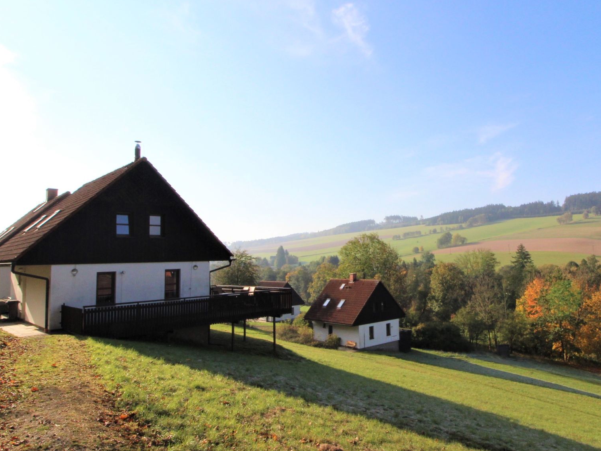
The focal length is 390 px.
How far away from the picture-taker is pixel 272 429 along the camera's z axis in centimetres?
757

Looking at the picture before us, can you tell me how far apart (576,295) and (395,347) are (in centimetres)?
2231

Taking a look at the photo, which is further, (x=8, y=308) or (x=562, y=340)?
(x=562, y=340)

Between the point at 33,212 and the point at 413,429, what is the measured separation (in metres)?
27.9

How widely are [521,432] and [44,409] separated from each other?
1252 centimetres

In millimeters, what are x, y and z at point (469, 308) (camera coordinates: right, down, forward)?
(22936, 11265, 52006)

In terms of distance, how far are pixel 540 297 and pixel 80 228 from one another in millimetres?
49072

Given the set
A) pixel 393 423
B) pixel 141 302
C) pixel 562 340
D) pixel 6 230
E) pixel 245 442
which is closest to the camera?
pixel 245 442

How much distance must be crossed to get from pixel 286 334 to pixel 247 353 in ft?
64.1

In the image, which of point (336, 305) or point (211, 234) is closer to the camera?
point (211, 234)

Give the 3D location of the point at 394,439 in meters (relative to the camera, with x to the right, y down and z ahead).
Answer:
(2.06, 4.66, 8.41)

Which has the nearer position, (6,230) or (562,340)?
(6,230)

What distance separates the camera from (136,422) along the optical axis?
7148 millimetres

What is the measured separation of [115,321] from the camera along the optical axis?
50.8 ft

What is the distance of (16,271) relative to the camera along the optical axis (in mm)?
17471

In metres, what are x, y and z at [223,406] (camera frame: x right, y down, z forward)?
(-1.62, 3.84, 8.33)

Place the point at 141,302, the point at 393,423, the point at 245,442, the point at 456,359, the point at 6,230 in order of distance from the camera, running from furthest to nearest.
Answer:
the point at 456,359 > the point at 6,230 > the point at 141,302 > the point at 393,423 > the point at 245,442

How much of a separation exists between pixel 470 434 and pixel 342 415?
143 inches

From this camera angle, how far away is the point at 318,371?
16408 millimetres

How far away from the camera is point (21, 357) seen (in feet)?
37.7

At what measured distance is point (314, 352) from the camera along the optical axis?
25211 millimetres

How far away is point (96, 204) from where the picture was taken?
17.9 meters

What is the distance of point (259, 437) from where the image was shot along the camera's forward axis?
706 centimetres
